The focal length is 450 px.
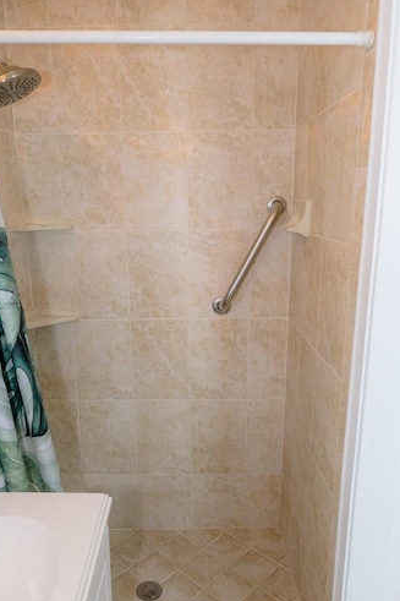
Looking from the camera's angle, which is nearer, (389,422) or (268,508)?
(389,422)

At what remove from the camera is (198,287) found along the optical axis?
193 cm

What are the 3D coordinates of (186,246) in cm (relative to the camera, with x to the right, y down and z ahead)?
(-6, -22, 190)

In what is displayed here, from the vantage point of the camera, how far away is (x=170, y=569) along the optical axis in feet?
6.11

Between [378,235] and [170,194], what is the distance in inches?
39.7

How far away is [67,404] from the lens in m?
2.01

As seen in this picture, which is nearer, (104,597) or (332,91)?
(104,597)

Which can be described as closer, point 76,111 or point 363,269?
point 363,269

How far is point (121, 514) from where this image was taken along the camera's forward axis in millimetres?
2091

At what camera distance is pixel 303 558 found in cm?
165

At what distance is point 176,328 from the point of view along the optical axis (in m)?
1.96

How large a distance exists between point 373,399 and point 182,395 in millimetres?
1050

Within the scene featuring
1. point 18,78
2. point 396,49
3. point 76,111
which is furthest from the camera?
point 76,111

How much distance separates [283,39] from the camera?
3.36ft

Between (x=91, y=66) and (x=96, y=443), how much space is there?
5.19 feet

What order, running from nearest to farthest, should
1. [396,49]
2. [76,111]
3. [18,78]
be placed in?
[396,49] → [18,78] → [76,111]

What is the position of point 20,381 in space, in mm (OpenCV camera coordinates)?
(-497, 226, 1222)

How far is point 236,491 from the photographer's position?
2.10 meters

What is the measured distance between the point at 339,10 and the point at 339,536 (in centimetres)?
147

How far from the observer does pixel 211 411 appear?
2.03 meters

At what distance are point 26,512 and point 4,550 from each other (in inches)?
3.4

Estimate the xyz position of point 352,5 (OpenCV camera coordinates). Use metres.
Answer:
(0.39, -0.76, 1.22)

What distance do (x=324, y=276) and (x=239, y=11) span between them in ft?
3.60
